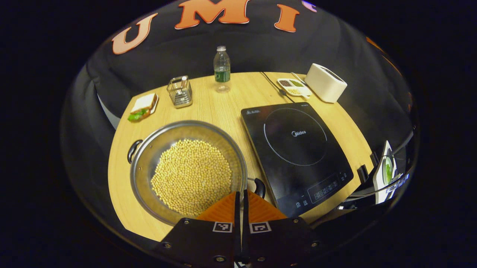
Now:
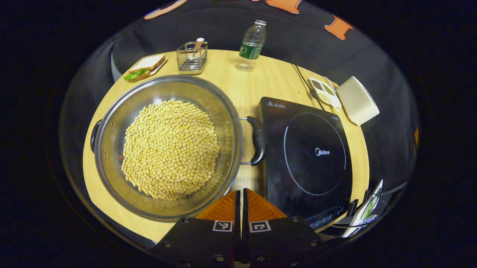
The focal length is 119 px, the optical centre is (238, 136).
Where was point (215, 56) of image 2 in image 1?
[197, 85]
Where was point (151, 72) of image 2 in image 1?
[151, 110]
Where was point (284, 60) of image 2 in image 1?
[253, 71]
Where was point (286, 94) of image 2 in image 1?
[260, 101]
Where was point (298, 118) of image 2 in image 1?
[272, 116]
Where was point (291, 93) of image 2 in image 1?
[265, 98]
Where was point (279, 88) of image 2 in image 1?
[254, 97]
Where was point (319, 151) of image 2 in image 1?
[296, 133]
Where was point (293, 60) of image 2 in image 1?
[259, 66]
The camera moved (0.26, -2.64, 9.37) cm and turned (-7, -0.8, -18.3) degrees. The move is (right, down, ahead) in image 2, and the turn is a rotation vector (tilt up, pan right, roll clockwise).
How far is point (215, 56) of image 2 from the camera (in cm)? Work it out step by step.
Same point in image 1: (197, 85)
Lens distortion: too large to triangulate
Depth by eye ≈ 34.6 cm
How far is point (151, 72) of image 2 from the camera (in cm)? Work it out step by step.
Same point in image 1: (151, 110)
Lens distortion: too large to triangulate
Depth by eye ≈ 25.1 cm
